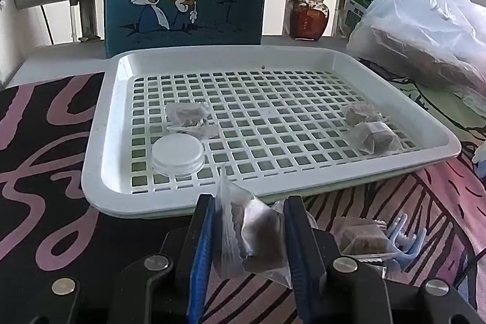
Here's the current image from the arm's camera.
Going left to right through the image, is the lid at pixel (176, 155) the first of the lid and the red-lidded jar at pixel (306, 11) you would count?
yes
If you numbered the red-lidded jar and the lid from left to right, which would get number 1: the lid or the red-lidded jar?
the lid
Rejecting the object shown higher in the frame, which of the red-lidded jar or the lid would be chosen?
the lid
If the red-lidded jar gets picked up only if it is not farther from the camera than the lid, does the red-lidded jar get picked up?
no
